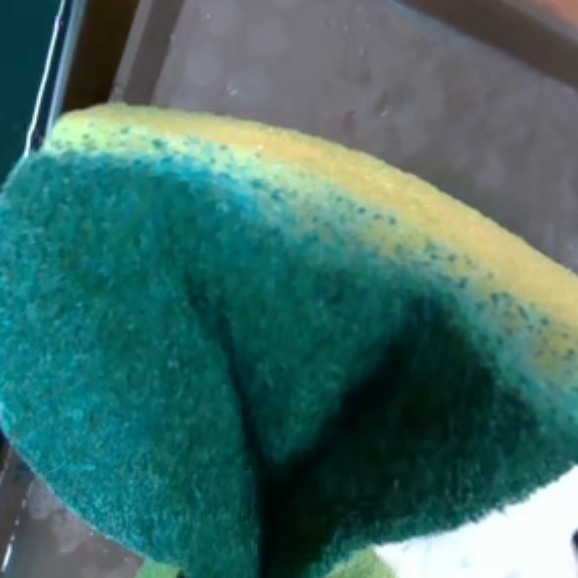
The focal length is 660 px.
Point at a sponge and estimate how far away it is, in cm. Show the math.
Pixel: (301, 366)
Edges: (97, 107), (444, 528)
Span in pixels = √((444 - 97)² + (528 - 107)²) = 546 px
Actual span ≈ 5.4 cm
Distance = focal length × actual span / span in pixels = 660 × 5.4 / 546 = 6.5 cm
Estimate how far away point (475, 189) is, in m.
0.257
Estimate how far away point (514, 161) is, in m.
0.259
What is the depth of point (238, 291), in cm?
6.4
